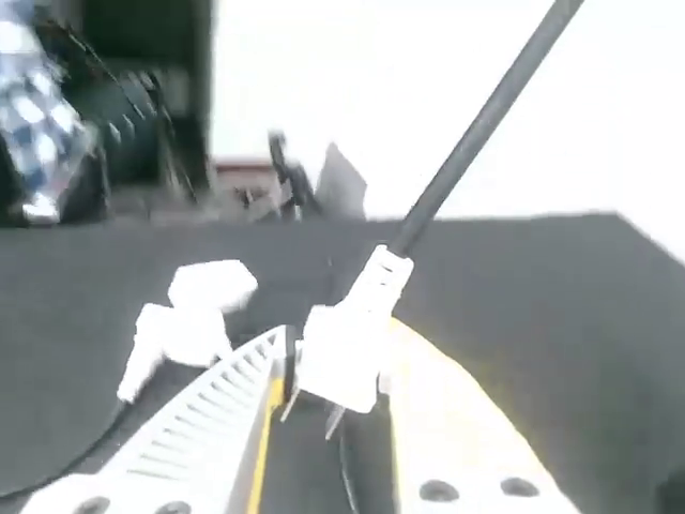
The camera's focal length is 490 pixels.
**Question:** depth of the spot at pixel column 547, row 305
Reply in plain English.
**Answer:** Close to 46.9cm.

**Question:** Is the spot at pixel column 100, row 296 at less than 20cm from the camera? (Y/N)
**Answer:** N

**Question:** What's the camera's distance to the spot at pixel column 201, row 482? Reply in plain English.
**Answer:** That's 7.3cm.

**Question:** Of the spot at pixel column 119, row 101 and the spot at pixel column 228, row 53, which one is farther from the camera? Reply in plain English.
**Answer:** the spot at pixel column 228, row 53

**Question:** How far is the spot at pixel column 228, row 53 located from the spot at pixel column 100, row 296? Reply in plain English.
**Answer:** roughly 124.7cm

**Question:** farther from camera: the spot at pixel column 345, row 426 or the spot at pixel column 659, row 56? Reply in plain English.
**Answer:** The spot at pixel column 659, row 56 is the more distant one.

